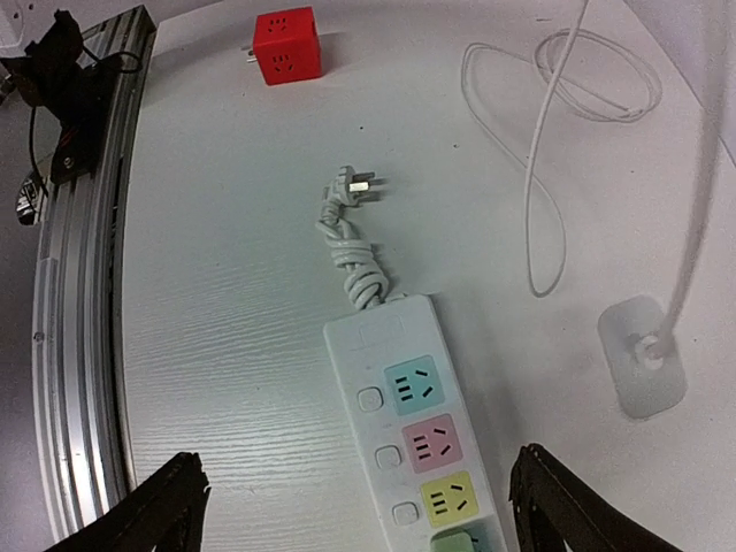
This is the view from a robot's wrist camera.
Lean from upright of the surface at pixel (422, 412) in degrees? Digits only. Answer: 90
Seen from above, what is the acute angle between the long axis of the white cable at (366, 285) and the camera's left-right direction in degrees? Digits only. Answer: 83
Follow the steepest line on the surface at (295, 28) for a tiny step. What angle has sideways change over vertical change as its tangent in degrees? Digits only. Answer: 85
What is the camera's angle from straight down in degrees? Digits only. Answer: 18
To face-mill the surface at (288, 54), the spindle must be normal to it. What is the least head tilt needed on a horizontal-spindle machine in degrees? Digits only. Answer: 4
